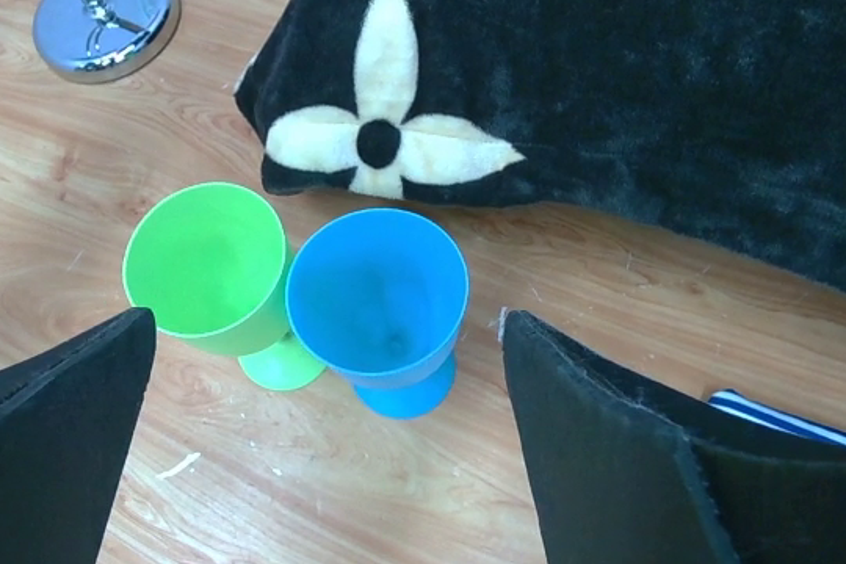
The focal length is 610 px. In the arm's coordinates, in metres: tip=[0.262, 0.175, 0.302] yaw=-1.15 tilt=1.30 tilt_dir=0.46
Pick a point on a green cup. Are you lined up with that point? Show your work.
Green cup: at (209, 254)
Spot straight below the gripper: (404, 454)
Error right in the picture: about -0.105 m
Error up in the picture: about 0.102 m
Picture right, in the arm's axes = (cos(yaw), sin(yaw)) = (cos(-1.15), sin(-1.15)) = (0.408, -0.913)
Picture up, in the arm's axes = (-sin(yaw), cos(yaw)) = (0.913, 0.408)
Move = error right * picture right + error up * picture up = -0.105 * (0.408, -0.913) + 0.102 * (0.913, 0.408) = (0.050, 0.137) m
Target = tip + move = (0.262, 0.175) + (0.050, 0.137) = (0.312, 0.312) m
Distance to move = sqrt(0.050^2 + 0.137^2) = 0.146 m
Lined up (within 0.02 m)? 0.146 >= 0.02, so no
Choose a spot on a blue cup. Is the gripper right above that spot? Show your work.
Blue cup: at (379, 281)
Spot straight below the gripper: (404, 454)
Error right in the picture: about -0.005 m
Error up in the picture: about 0.085 m
Picture right, in the arm's axes = (cos(yaw), sin(yaw)) = (cos(-1.15), sin(-1.15)) = (0.408, -0.913)
Picture up, in the arm's axes = (-sin(yaw), cos(yaw)) = (0.913, 0.408)
Move = error right * picture right + error up * picture up = -0.005 * (0.408, -0.913) + 0.085 * (0.913, 0.408) = (0.076, 0.039) m
Target = tip + move = (0.262, 0.175) + (0.076, 0.039) = (0.338, 0.214) m
Distance to move = sqrt(0.076^2 + 0.039^2) = 0.085 m
Lined up (within 0.02 m)? 0.085 >= 0.02, so no
